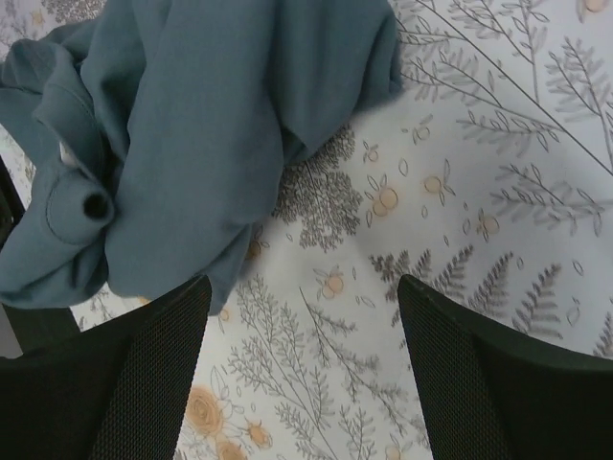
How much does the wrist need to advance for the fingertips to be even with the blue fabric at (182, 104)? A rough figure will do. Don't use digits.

Seven centimetres

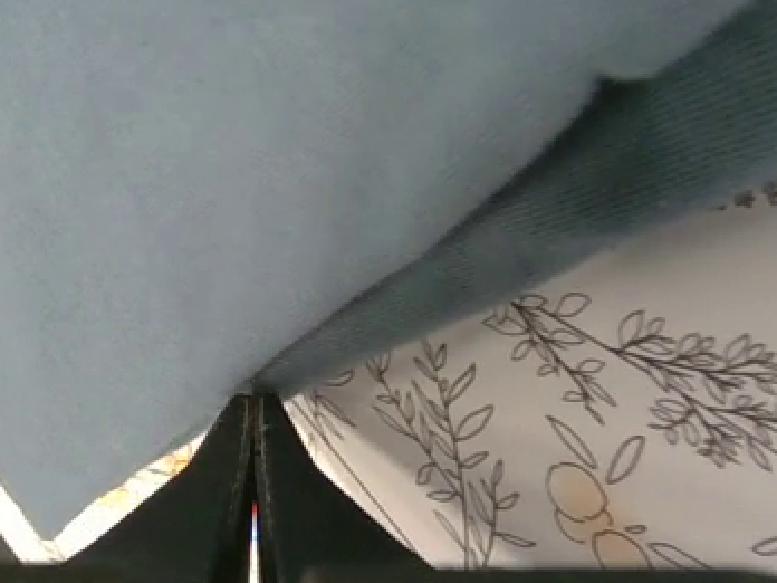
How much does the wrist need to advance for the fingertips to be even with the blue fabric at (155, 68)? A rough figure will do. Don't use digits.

Two centimetres

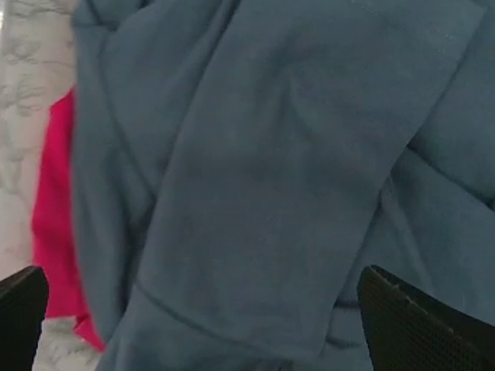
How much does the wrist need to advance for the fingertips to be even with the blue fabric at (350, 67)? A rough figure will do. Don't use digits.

Nine centimetres

